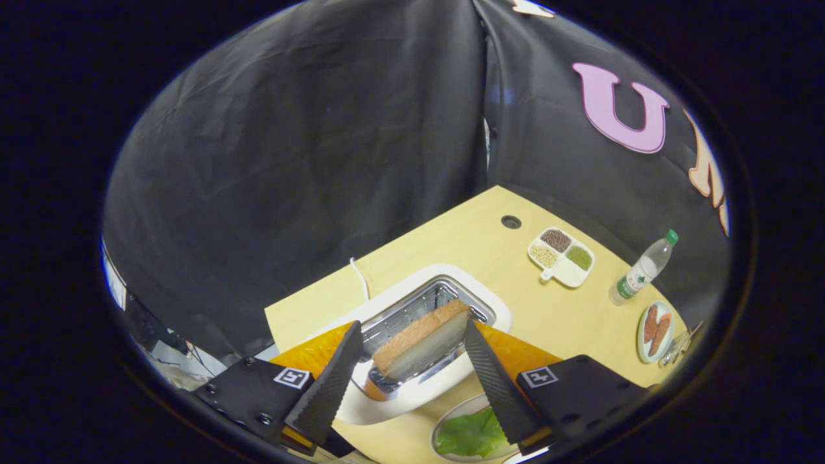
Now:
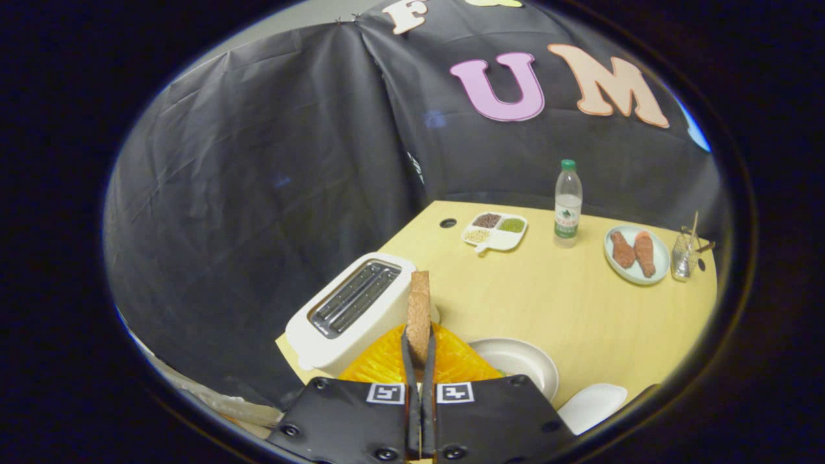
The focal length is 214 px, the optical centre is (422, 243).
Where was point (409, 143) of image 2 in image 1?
[492, 113]
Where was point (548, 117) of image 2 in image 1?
[656, 161]
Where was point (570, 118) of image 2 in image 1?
[675, 175]
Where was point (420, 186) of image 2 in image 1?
[483, 161]
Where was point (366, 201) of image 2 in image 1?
[420, 162]
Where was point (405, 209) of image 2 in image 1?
[460, 182]
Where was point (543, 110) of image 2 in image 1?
[656, 153]
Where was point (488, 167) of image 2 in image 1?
[571, 174]
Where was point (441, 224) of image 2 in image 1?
[502, 220]
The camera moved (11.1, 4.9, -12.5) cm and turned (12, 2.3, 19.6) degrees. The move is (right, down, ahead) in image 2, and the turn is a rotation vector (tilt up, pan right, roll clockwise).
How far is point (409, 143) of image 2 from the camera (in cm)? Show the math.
Match in image 1: (492, 113)
Lens distortion: too large to triangulate
Estimated depth ≈ 78.2 cm
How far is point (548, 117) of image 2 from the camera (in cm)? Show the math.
Match in image 1: (656, 161)
Lens distortion: too large to triangulate
Estimated depth ≈ 43.8 cm
